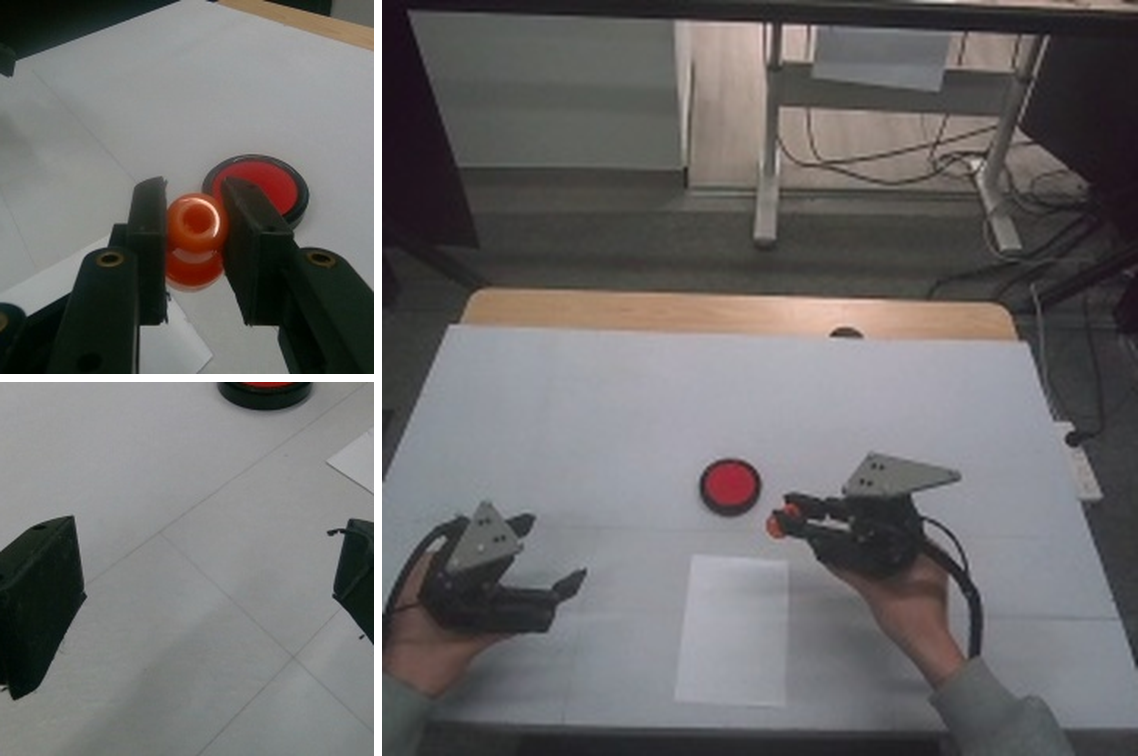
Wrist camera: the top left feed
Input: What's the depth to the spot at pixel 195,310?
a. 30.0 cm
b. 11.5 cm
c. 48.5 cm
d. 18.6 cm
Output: d.
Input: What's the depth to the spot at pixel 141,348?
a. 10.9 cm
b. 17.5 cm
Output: b.
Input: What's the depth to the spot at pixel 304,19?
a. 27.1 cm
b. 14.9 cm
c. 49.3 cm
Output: c.
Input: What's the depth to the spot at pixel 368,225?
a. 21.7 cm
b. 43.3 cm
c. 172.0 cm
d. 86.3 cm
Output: a.
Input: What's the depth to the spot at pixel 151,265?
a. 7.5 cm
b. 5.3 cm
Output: a.
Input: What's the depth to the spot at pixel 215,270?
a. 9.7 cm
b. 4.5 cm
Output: a.
